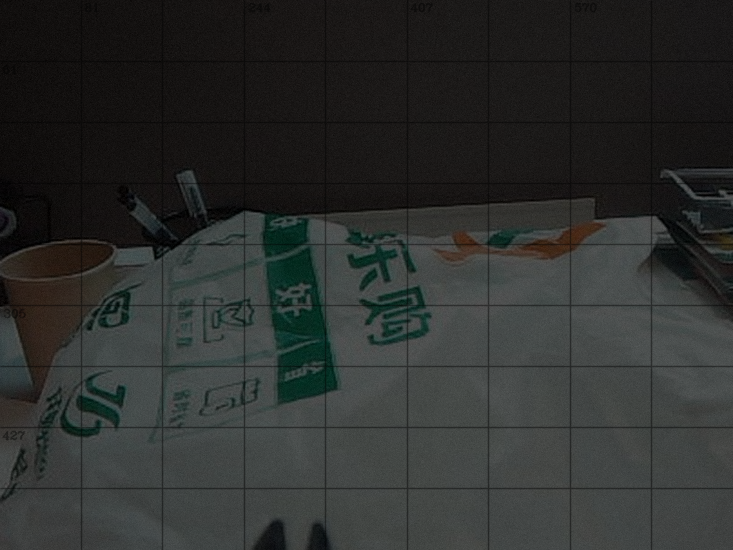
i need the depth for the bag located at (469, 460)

roughly 0.28 m

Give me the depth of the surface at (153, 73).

roughly 0.72 m

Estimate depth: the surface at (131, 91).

roughly 0.72 m

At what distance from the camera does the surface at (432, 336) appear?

roughly 0.30 m

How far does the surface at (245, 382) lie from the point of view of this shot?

roughly 0.30 m

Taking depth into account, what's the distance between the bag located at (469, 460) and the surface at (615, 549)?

roughly 0.05 m

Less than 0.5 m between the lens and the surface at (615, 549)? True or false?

true

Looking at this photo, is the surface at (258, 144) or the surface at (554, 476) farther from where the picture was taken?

the surface at (258, 144)

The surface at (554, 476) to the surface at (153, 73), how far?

roughly 0.57 m

